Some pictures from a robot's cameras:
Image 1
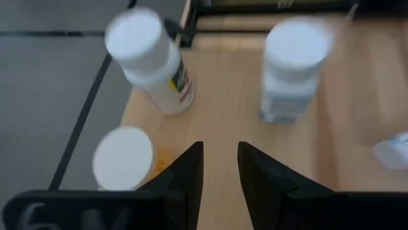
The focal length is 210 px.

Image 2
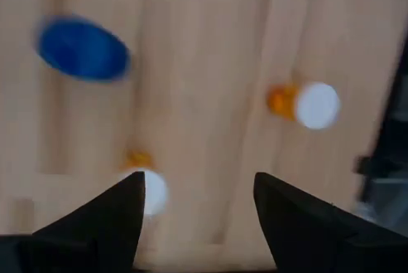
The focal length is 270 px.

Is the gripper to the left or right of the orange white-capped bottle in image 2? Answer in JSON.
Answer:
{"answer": "left"}
